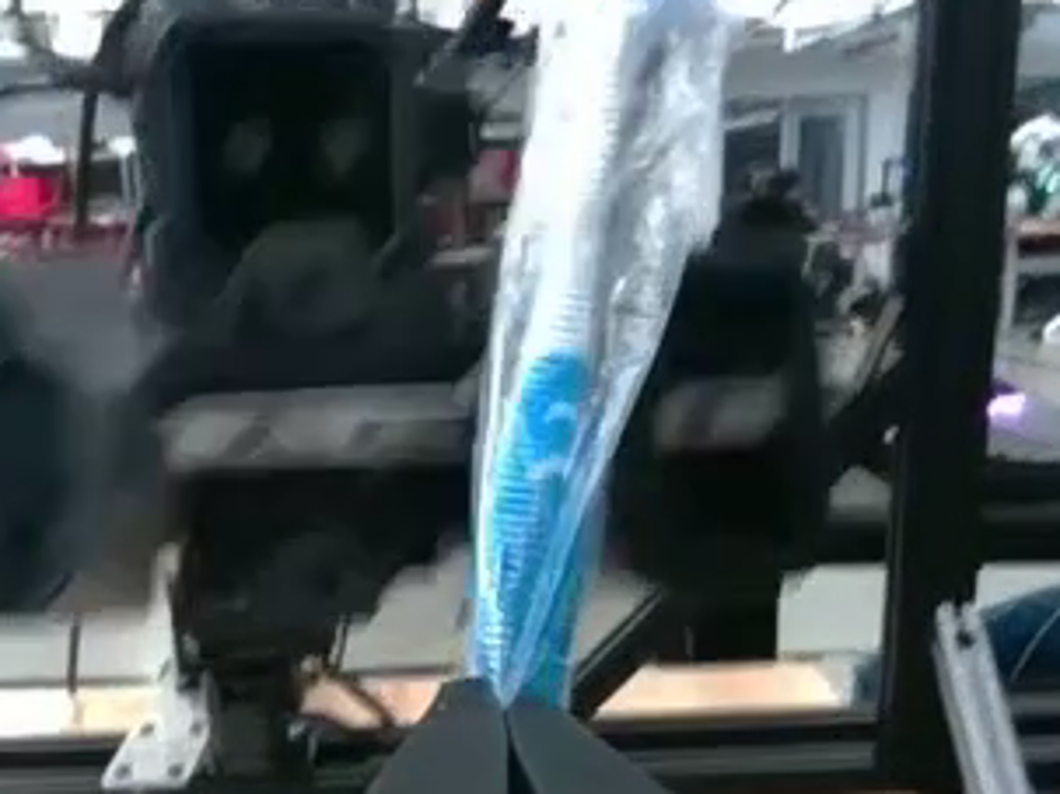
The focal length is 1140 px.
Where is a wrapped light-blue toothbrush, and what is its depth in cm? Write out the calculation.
Location: (585, 285)
Edge pixels: (500, 283), (669, 311)
Apparent span = √((669 − 500)² + (311 − 283)²) = 171 px
Actual span ≈ 1.8 cm
Depth = focal length × actual span ÷ apparent span = 1140 × 1.8 ÷ 171 = 12.0 cm
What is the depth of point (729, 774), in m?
0.617
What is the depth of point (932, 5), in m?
0.497
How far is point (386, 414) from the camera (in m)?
0.198
